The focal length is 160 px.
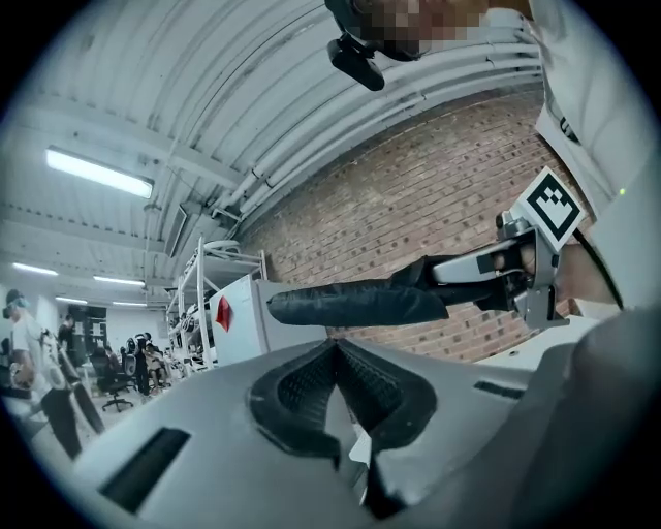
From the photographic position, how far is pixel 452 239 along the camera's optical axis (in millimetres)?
779

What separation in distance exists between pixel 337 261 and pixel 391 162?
87.3 centimetres

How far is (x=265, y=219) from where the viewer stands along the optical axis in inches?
66.92

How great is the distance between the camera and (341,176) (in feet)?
4.066

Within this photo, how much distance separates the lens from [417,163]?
922mm

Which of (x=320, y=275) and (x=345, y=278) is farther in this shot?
(x=320, y=275)

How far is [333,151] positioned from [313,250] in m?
0.938

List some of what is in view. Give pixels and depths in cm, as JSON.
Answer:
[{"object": "red brick wall", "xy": [434, 206], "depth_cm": 85.0}, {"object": "umbrella", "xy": [351, 306], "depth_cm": 18.4}]

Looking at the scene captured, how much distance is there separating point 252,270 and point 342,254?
38.45 inches

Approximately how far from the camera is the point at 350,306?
185 mm

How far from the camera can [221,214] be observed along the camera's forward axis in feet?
5.346

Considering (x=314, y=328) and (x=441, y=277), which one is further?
(x=314, y=328)

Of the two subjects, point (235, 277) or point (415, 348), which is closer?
point (415, 348)

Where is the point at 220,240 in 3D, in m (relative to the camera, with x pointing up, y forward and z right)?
(0.333, 1.958, -1.606)

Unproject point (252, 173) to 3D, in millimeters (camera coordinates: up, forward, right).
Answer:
(795, 1173, -698)

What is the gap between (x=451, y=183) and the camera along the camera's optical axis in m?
0.798

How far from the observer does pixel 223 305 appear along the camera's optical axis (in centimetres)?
71.0

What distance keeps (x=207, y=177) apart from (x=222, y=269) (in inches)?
36.59
